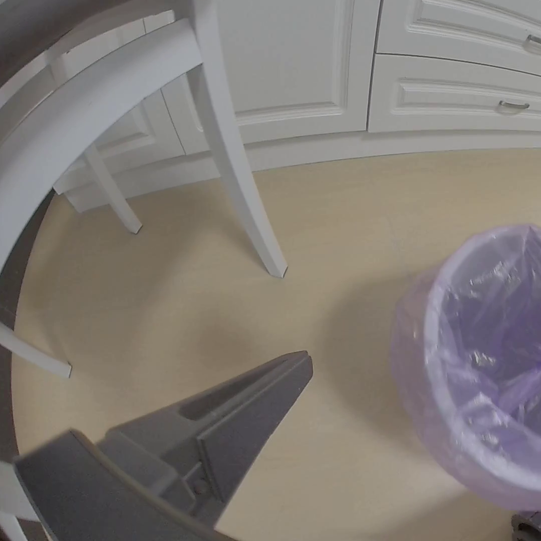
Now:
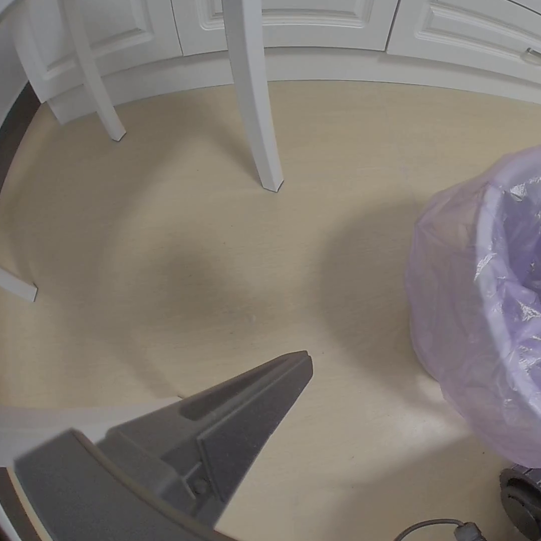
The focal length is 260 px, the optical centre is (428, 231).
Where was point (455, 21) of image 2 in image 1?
[426, 92]
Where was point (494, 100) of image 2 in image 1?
[478, 154]
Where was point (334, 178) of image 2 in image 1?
[333, 258]
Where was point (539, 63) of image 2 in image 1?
[513, 112]
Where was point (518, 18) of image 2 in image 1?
[485, 76]
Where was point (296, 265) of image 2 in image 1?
[305, 343]
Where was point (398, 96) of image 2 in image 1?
[386, 168]
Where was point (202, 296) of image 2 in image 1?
[225, 376]
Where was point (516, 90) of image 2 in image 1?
[497, 141]
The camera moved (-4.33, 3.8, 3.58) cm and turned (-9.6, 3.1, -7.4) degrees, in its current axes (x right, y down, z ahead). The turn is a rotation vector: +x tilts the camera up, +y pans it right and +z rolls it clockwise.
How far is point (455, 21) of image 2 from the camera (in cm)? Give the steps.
In image 1: (426, 92)
Lens distortion: too large to triangulate
Depth by eye ~ 45.0 cm
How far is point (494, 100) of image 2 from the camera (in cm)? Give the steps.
In image 1: (478, 154)
Lens distortion: too large to triangulate
Depth by eye ~ 69.1 cm
